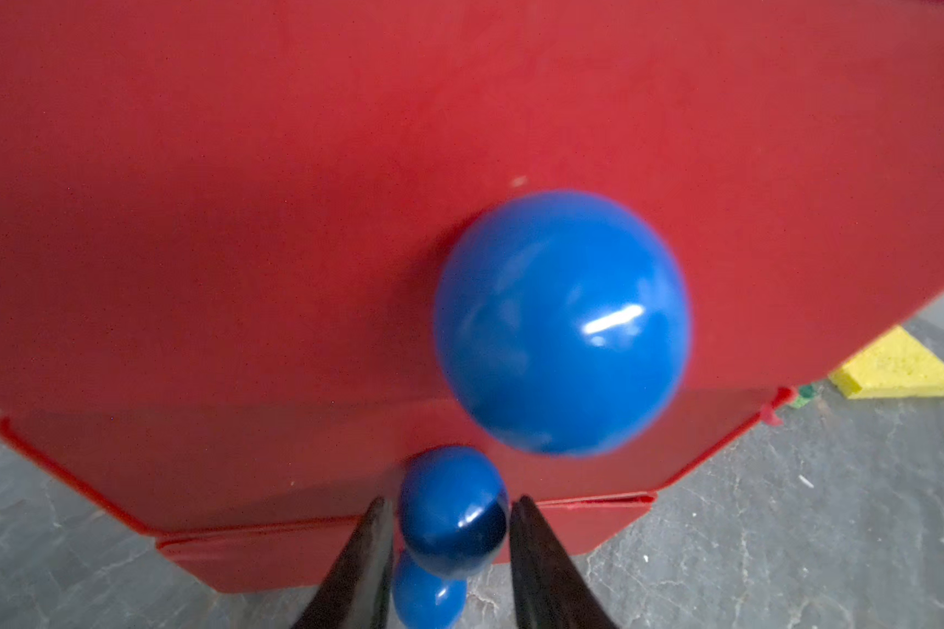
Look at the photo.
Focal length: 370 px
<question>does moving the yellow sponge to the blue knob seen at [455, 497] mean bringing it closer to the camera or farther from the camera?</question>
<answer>closer</answer>
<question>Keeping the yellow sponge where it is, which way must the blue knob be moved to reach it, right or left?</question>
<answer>right</answer>
